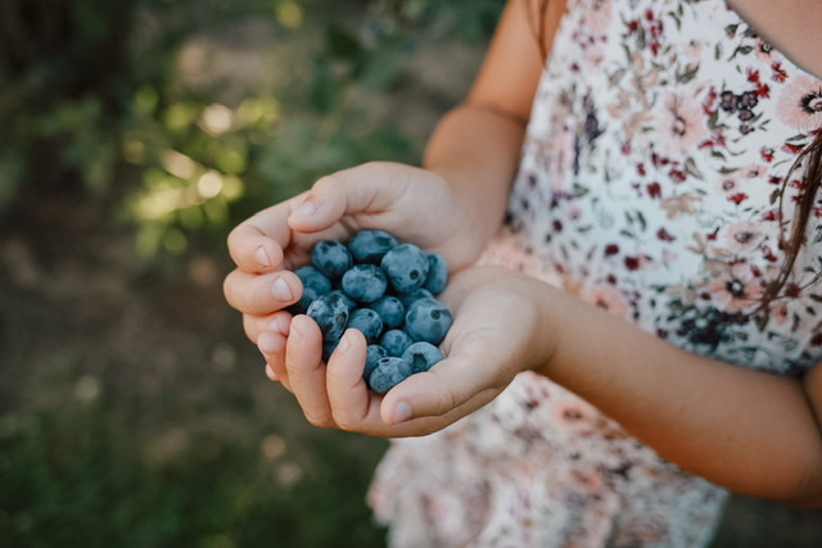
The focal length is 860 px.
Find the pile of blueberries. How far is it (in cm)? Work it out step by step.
Pixel: (378, 302)
Endpoints: (317, 241), (438, 361)
Span in the image = sqrt((438 - 317)^2 + (361 - 241)^2) = 170 px
Physical span: about 5.7 cm
Distance = focal length * physical span / span in the image = 860 * 5.7 / 170 = 28.8 cm
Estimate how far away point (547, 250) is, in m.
0.339
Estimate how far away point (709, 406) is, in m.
0.292
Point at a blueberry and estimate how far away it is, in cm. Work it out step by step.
Pixel: (405, 267)
Endpoints: (401, 244), (411, 291)
Span in the image = sqrt((411 - 401)^2 + (291 - 244)^2) = 48 px
Physical span: about 1.6 cm
Distance = focal length * physical span / span in the image = 860 * 1.6 / 48 = 28.7 cm
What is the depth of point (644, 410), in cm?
29.4
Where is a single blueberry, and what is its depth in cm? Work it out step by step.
Pixel: (370, 245)
Endpoints: (349, 250), (396, 240)
Span in the image = sqrt((396 - 349)^2 + (250 - 240)^2) = 48 px
Physical span: about 1.6 cm
Distance = focal length * physical span / span in the image = 860 * 1.6 / 48 = 28.7 cm
